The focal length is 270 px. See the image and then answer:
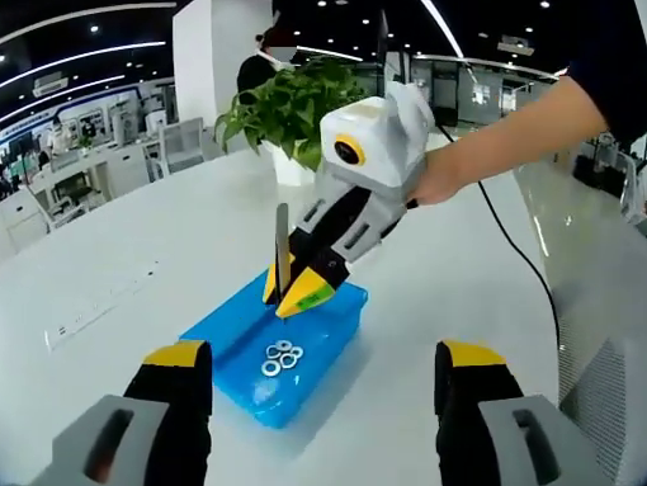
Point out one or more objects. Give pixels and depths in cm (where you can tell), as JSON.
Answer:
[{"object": "container", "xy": [335, 326]}, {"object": "washers", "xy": [283, 357], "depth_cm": 26.0}, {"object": "tweezers", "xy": [279, 241]}, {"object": "potted plant", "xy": [291, 109], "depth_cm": 51.8}]

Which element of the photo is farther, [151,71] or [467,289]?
[151,71]

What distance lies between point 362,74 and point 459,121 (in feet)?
7.756

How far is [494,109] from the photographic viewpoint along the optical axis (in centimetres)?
429.3

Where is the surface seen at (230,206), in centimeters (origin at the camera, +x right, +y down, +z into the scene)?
(-22.4, -8.6, 61.3)

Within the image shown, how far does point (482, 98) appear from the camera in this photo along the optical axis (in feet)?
14.111

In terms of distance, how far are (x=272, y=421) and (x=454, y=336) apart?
0.703 ft

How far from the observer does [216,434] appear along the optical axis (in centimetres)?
18.3

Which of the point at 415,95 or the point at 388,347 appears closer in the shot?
the point at 415,95

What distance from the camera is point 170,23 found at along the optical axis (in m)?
2.672

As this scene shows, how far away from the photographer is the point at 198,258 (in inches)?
16.79

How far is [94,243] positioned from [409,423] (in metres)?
0.709

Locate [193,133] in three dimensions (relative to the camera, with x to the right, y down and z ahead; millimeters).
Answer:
(-1264, -1039, 2223)

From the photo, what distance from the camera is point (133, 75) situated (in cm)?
361.8

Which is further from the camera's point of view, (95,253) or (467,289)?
(95,253)

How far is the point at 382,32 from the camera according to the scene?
1.402 meters

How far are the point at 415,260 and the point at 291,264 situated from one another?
254 millimetres

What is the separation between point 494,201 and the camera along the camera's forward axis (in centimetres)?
58.5
